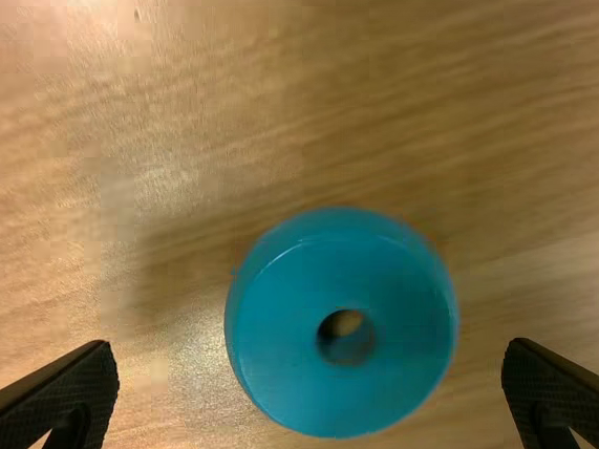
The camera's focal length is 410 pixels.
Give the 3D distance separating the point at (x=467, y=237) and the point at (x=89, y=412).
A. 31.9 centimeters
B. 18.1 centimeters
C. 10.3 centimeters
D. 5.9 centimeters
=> C
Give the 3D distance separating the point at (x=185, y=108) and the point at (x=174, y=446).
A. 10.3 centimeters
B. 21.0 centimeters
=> A
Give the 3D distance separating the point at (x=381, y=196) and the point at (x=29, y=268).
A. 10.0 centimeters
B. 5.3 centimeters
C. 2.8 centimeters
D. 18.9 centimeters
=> A
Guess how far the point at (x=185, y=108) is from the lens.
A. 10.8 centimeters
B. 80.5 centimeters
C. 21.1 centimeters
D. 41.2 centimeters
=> A
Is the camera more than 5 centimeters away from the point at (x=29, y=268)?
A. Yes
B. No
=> A
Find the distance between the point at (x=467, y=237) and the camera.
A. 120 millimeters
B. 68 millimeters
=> A
